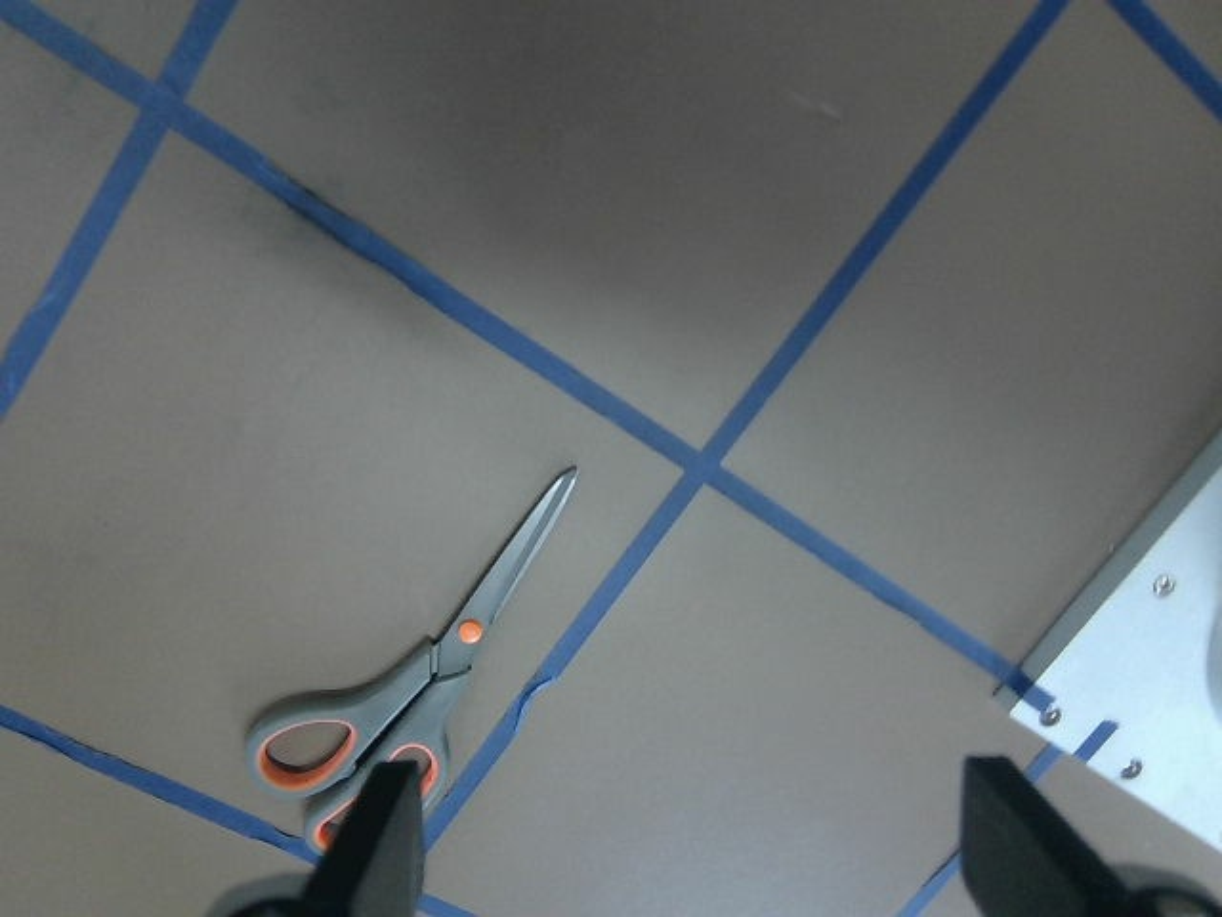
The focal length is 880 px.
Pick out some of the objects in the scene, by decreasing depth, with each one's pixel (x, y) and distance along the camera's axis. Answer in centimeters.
1. white metal plate: [1140, 648], 41.1 cm
2. gray scissors: [401, 713], 37.1 cm

